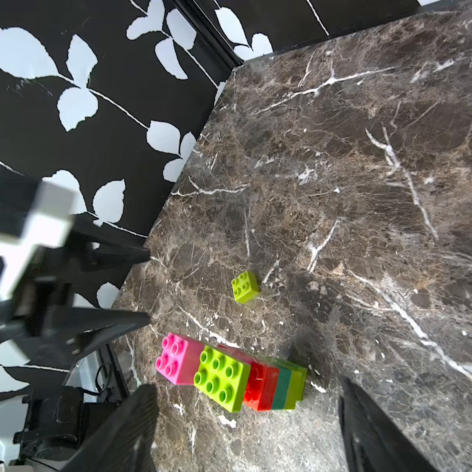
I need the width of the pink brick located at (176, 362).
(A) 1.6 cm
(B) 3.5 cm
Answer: (B)
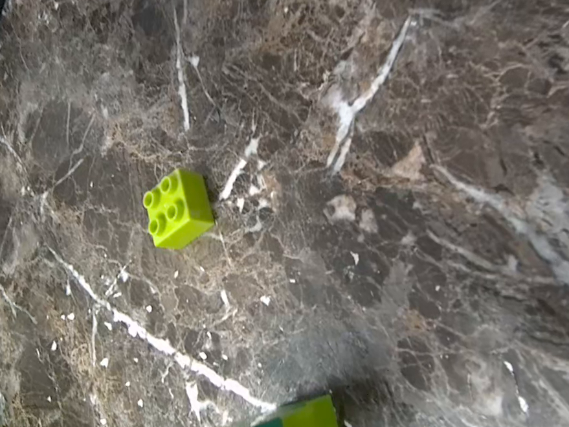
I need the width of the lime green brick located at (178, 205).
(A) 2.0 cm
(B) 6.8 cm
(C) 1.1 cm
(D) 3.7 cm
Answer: (D)
